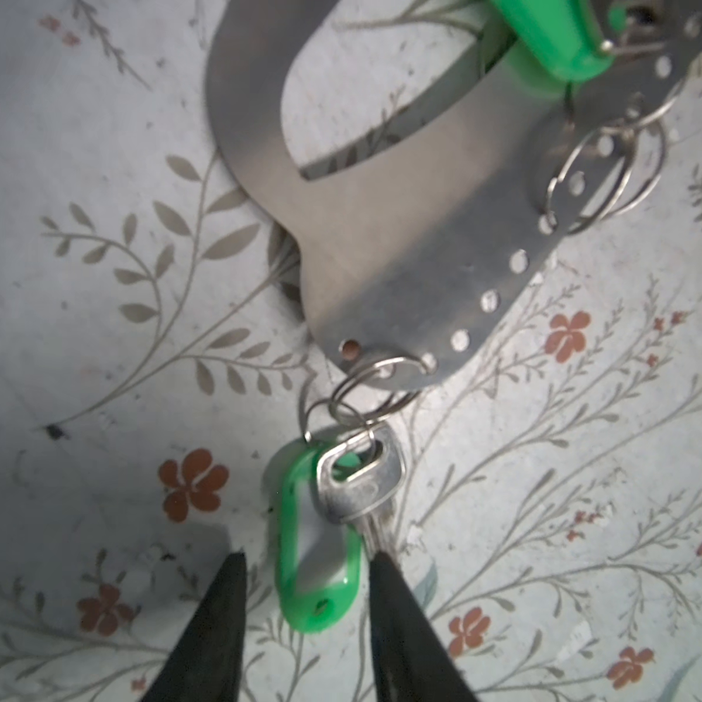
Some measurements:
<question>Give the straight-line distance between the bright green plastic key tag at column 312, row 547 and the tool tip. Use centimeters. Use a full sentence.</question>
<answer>The gap from the gripper tips to the bright green plastic key tag at column 312, row 547 is around 0.7 cm.</answer>
